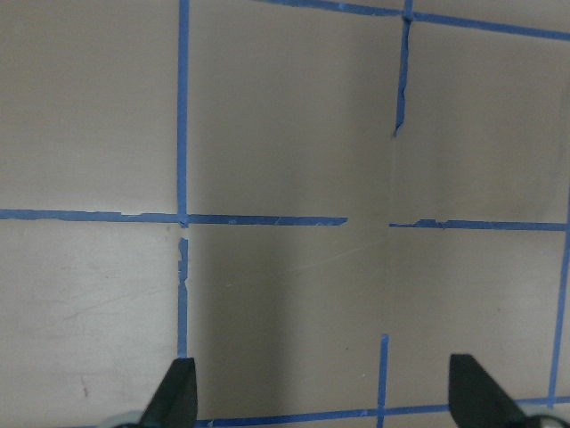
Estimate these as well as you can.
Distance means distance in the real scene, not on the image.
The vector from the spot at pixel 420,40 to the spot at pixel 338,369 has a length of 39.5cm.
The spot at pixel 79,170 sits 43.3cm from the camera.
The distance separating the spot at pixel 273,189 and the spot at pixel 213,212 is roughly 7.2cm.
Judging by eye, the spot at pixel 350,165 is 47.1cm from the camera.
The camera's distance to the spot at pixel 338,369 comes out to 49.8cm.
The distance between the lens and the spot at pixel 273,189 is 46.3cm.
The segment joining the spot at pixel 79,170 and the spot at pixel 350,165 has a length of 29.3cm.
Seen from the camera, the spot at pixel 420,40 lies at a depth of 46.5cm.
